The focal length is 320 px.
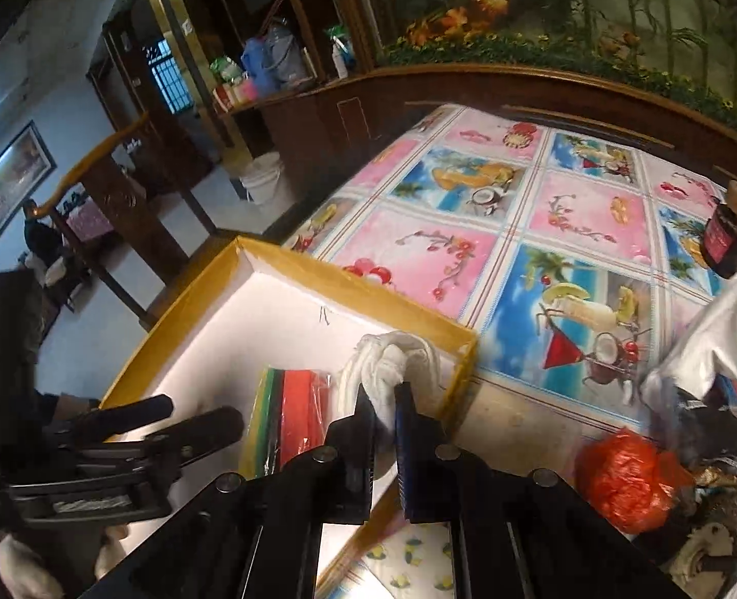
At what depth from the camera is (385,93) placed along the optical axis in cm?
112.3

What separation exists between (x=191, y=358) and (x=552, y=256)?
12.99 inches

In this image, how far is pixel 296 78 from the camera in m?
1.193

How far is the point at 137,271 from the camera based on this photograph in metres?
2.191

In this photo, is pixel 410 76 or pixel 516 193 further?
pixel 410 76

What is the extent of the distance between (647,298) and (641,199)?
0.523 ft

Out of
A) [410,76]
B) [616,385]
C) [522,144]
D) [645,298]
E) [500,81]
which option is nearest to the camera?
[616,385]

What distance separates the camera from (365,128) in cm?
128.8

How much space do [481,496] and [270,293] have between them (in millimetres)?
249

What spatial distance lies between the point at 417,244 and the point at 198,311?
0.685ft

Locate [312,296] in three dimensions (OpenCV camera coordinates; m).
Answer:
(-0.046, -0.003, 0.253)

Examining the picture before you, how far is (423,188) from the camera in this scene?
0.330m

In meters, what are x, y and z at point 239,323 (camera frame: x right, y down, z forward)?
(-0.115, 0.020, 0.263)

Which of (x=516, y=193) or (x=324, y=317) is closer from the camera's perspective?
(x=324, y=317)

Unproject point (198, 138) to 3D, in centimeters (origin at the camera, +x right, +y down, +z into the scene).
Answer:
(-196.3, -185.1, 289.5)

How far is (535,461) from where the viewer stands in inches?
5.62

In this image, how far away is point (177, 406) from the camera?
22.3cm

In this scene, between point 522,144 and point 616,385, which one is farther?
point 522,144

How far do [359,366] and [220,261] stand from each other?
210 millimetres

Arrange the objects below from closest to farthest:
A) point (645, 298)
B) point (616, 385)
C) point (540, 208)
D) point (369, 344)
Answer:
point (369, 344) < point (616, 385) < point (645, 298) < point (540, 208)

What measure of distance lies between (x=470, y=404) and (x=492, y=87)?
114.1 cm

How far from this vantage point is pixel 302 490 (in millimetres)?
61

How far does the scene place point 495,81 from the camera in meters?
0.845
